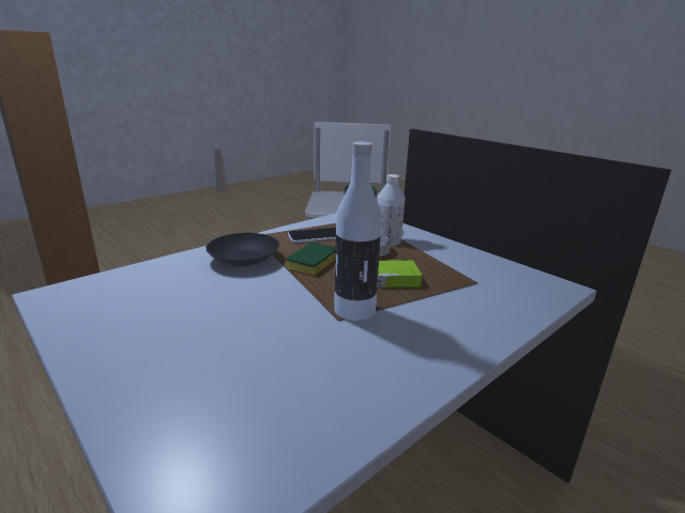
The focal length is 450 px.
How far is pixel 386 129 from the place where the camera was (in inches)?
96.44

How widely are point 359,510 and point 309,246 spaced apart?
2.582 ft

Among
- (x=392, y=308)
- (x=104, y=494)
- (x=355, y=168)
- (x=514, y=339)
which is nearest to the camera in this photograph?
(x=104, y=494)

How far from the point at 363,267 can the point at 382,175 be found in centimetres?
186.7

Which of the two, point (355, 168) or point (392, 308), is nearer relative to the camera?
point (355, 168)

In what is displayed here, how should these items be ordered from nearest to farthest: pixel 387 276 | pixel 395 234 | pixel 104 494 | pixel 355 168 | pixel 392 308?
1. pixel 104 494
2. pixel 355 168
3. pixel 392 308
4. pixel 387 276
5. pixel 395 234

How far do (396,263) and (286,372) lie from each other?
1.270 ft

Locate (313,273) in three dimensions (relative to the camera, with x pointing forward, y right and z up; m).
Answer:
(0.943, -0.062, -0.035)

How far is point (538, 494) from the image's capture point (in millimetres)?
1326

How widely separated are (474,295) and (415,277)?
0.398 feet

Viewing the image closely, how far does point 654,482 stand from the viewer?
4.511 ft

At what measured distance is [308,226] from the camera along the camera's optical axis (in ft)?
4.06

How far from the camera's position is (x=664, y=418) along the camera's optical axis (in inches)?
64.16

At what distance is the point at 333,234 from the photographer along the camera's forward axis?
45.31 inches

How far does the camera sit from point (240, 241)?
106.6 centimetres

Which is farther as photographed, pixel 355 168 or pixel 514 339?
pixel 514 339

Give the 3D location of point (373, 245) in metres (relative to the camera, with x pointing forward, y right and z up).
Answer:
(0.739, 0.050, 0.019)

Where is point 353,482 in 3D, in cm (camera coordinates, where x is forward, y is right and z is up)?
(50.0, 1.3, -25.3)

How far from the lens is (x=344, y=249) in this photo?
2.436 ft

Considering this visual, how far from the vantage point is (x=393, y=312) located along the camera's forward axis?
2.697 feet

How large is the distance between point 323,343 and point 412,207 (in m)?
0.92

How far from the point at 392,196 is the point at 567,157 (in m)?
0.47

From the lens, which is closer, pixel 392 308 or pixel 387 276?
pixel 392 308
